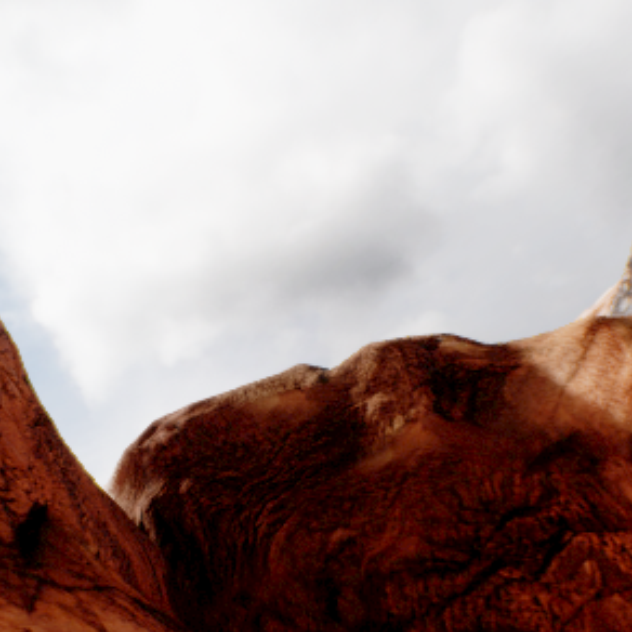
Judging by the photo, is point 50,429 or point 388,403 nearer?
point 50,429

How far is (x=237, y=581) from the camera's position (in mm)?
15536

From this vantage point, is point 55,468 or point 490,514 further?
point 490,514

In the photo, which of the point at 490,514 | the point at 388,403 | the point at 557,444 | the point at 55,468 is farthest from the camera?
the point at 388,403

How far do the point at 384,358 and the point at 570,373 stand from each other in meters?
4.44

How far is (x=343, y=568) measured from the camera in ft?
48.9

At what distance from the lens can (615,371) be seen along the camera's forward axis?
53.6 feet

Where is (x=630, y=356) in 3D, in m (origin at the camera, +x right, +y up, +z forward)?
(6.76, -1.09, 16.42)

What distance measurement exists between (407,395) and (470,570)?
4802 millimetres

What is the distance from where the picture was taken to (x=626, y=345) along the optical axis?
16720mm

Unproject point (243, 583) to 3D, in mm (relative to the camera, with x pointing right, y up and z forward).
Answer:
(-1693, -6350, 15446)

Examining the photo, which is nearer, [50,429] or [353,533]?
[50,429]

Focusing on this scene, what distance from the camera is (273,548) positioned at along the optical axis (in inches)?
612

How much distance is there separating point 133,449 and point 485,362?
9.69m

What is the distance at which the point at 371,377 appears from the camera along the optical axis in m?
18.5

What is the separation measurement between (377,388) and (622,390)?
5414 millimetres

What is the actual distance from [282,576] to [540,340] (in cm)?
873

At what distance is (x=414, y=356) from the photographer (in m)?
18.9

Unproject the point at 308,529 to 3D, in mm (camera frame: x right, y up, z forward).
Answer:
(-178, -5020, 15647)

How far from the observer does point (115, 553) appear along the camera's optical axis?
9968 millimetres

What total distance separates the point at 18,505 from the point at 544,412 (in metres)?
12.5

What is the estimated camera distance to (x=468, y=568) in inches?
567

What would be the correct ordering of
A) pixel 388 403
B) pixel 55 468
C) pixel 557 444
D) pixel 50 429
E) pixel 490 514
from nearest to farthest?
pixel 55 468 < pixel 50 429 < pixel 490 514 < pixel 557 444 < pixel 388 403
